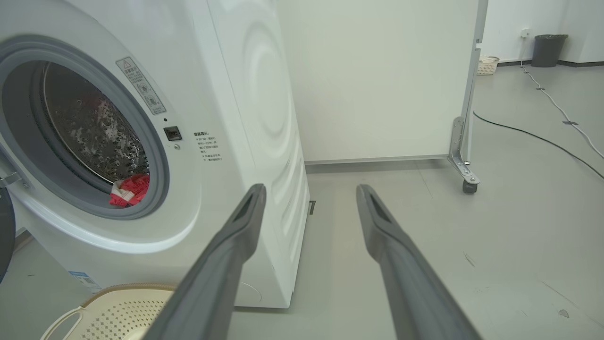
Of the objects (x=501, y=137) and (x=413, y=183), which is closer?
(x=413, y=183)

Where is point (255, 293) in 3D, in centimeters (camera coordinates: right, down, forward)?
(-10.5, 25.0, 53.8)

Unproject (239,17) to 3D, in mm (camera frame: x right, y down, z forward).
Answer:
(-98, -264, 364)

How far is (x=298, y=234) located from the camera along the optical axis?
68.5 centimetres

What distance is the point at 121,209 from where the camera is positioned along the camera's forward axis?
45.6cm

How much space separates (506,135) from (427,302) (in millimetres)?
1532

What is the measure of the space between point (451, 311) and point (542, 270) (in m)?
0.774

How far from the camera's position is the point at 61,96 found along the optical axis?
47.2 centimetres

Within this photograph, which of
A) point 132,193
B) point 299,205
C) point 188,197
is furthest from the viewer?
point 299,205

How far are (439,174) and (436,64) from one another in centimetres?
43.6

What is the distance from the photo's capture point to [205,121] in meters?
0.311

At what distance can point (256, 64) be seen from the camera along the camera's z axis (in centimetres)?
43.4

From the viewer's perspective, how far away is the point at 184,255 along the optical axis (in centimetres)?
48.1

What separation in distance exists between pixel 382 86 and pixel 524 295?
2.346 feet

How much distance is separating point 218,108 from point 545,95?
2.220 m

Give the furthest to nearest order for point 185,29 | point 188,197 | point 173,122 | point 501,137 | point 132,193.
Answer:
point 501,137, point 132,193, point 188,197, point 173,122, point 185,29

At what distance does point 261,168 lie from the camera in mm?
422

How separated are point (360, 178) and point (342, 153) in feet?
0.458

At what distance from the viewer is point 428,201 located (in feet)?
2.761

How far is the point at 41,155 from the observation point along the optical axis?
43.9 cm

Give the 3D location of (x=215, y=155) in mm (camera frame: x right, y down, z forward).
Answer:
(-124, -44, 338)

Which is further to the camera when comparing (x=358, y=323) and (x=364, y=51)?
(x=364, y=51)

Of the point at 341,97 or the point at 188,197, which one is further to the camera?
the point at 341,97
